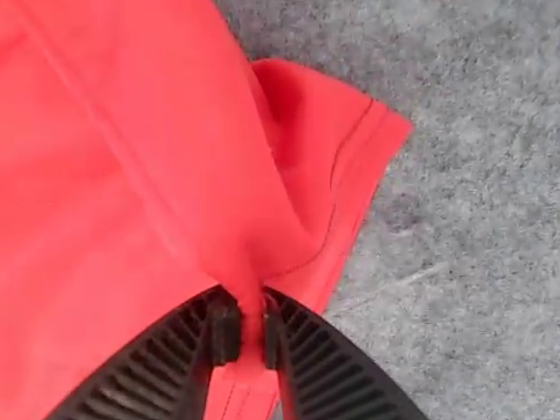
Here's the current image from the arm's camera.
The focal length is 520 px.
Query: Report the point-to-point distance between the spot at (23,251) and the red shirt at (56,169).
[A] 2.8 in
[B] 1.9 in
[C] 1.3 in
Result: [C] 1.3 in
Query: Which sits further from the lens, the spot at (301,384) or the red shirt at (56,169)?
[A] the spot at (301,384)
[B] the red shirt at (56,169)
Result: [B] the red shirt at (56,169)
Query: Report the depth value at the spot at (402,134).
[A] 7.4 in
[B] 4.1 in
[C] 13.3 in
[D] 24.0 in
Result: [A] 7.4 in
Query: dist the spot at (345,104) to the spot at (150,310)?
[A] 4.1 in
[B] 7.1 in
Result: [A] 4.1 in
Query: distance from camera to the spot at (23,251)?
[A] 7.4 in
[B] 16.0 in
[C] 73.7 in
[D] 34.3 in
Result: [A] 7.4 in
